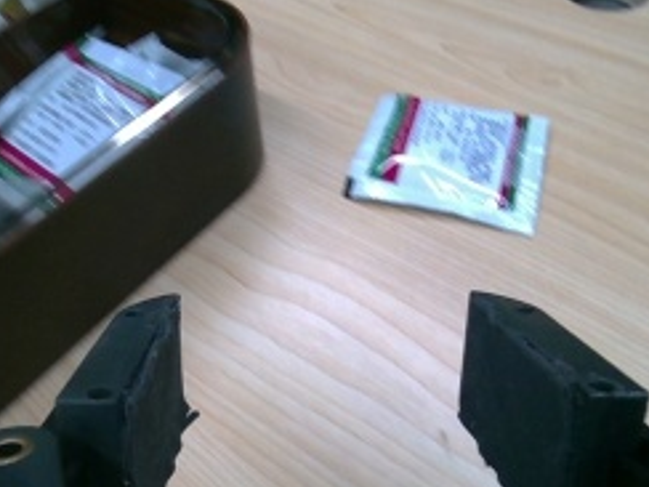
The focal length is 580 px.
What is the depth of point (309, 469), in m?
0.195
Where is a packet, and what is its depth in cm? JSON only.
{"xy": [450, 155], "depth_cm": 26.4}
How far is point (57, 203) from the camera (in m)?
0.186
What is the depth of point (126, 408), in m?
0.069
